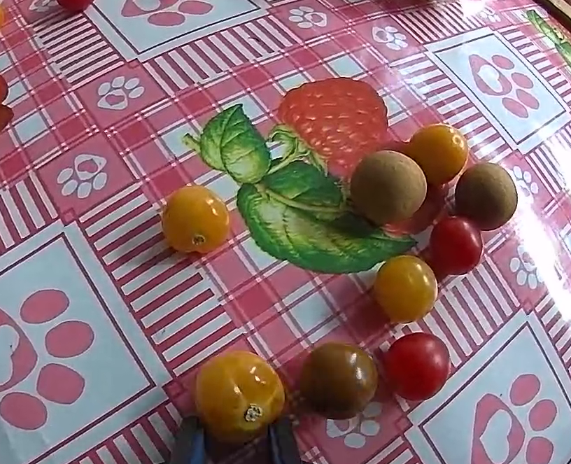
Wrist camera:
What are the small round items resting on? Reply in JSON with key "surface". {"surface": "patterned tablecloth"}
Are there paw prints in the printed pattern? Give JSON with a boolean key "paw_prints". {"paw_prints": true}
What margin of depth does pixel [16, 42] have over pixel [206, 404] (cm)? 6.1 centimeters.
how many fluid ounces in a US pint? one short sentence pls A US pint is 16 US fluid ounces.
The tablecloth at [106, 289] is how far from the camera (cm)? 13.0 centimeters.
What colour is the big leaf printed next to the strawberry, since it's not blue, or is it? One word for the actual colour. Green
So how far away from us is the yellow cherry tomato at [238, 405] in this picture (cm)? 10.6 centimeters.
